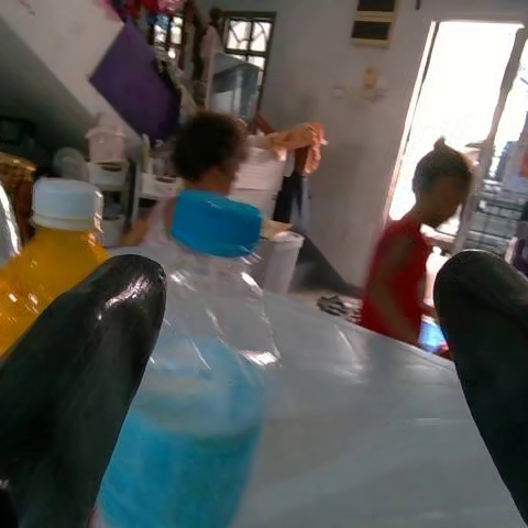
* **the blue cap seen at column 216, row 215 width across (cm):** 1.9
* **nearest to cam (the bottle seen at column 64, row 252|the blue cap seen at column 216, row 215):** blue cap
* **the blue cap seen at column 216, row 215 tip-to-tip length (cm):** 2.8
